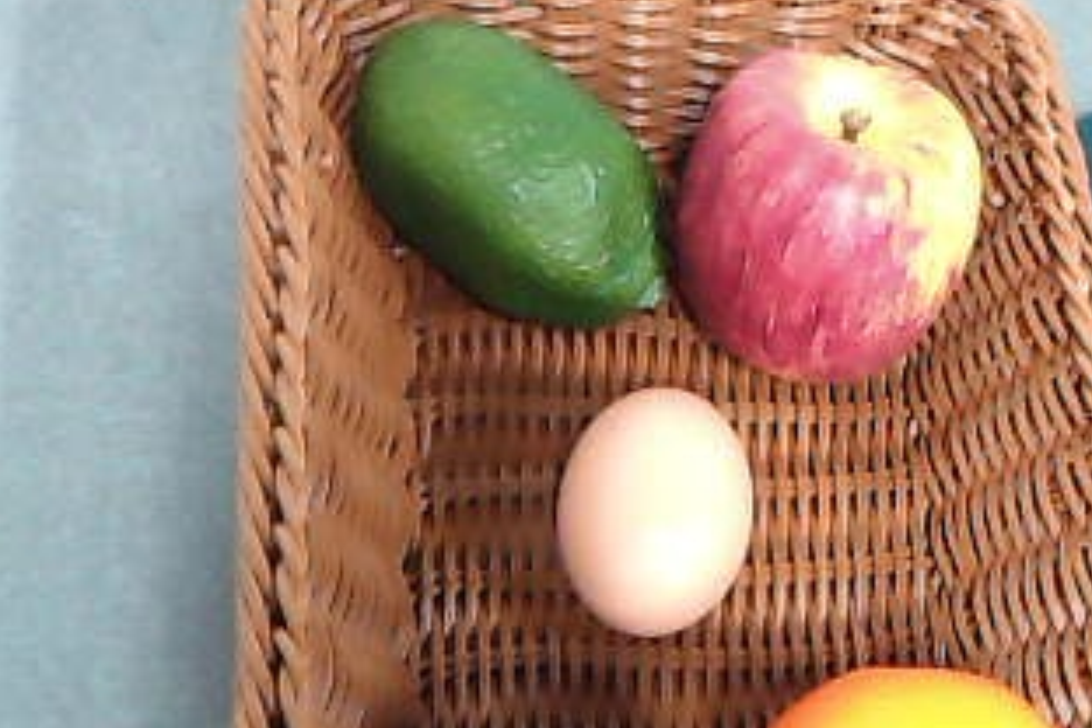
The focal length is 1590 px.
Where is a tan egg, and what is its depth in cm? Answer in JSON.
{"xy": [656, 505], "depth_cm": 34.3}
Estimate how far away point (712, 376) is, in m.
0.41
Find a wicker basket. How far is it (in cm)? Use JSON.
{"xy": [320, 554], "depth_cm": 31.6}
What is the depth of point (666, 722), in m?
0.36
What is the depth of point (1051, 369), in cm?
37.6
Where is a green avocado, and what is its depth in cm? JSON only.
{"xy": [509, 169], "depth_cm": 35.8}
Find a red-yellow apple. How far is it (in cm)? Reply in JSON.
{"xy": [827, 211], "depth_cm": 35.0}
